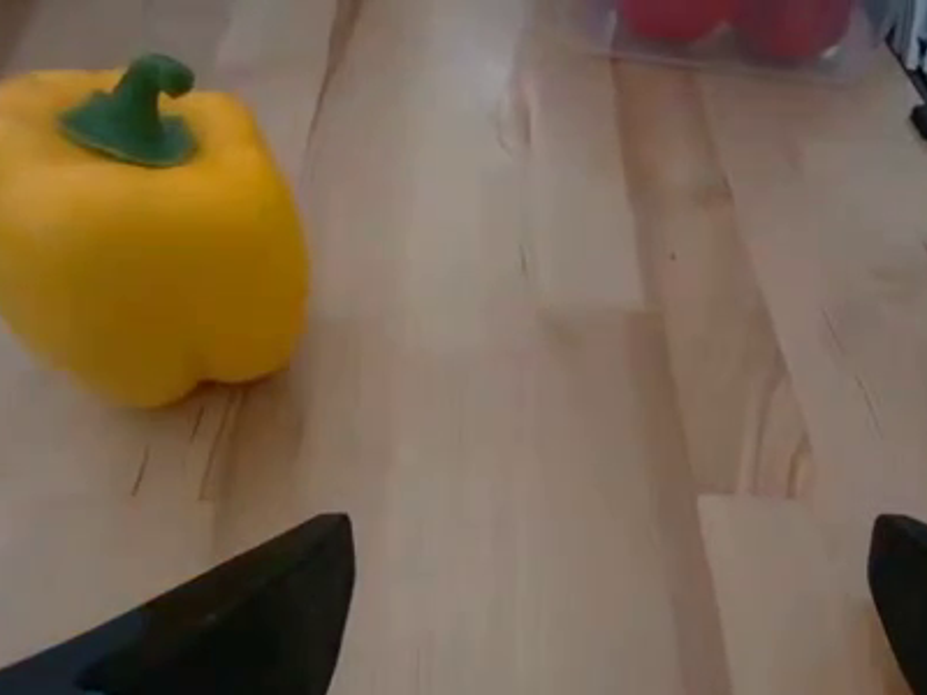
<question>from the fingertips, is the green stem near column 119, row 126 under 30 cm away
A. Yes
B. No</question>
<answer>A</answer>
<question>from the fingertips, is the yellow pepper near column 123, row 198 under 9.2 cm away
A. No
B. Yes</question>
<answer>A</answer>
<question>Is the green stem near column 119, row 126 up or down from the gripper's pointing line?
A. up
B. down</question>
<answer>A</answer>
